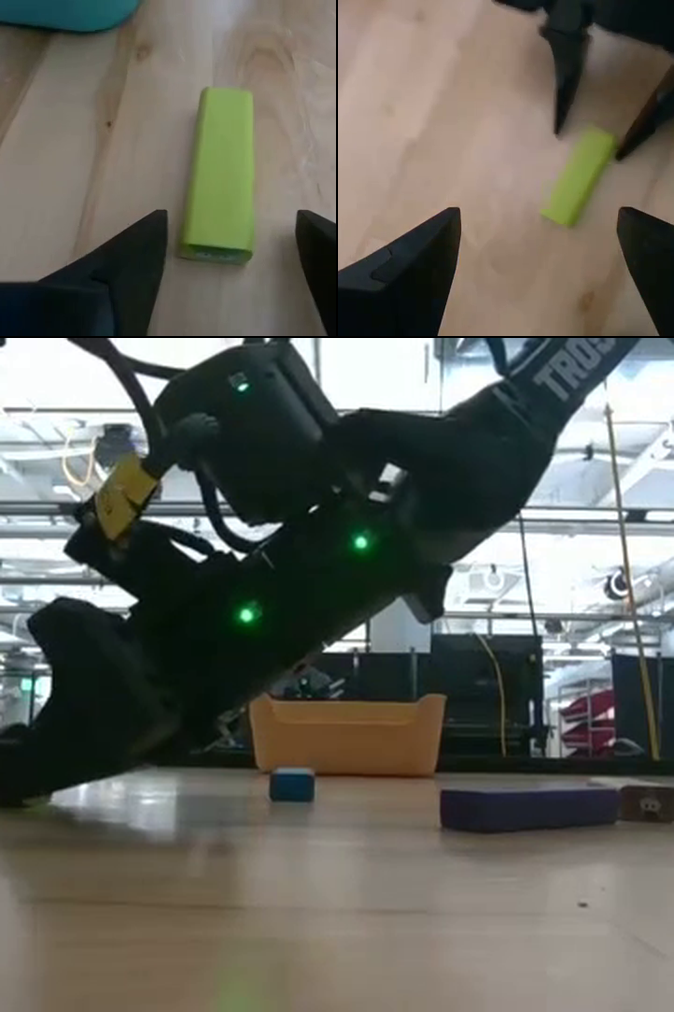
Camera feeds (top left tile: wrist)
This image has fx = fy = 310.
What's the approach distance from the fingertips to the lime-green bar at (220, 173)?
0.4in
